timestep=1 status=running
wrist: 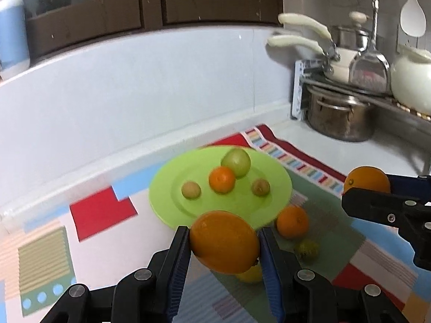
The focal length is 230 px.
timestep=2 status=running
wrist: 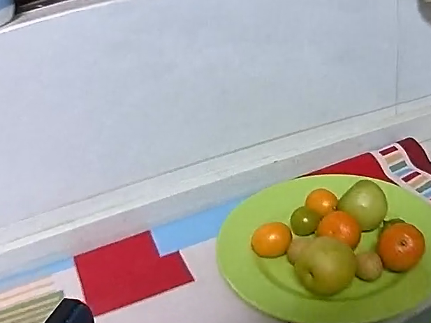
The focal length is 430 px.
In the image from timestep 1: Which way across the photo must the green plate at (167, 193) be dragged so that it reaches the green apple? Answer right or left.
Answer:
Right
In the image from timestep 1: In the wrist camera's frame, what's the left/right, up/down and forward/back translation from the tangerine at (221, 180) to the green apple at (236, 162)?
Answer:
Right: 2.3 cm / up: 2.7 cm / forward: 2.6 cm
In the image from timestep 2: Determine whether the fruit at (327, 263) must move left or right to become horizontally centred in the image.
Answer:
Left
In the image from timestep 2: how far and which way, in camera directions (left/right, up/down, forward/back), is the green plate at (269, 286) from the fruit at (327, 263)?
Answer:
Left: 4.5 cm / down: 2.4 cm / forward: 2.7 cm
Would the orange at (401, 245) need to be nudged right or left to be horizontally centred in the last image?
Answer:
Left
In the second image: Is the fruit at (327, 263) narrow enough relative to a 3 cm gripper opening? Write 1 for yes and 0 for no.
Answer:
0
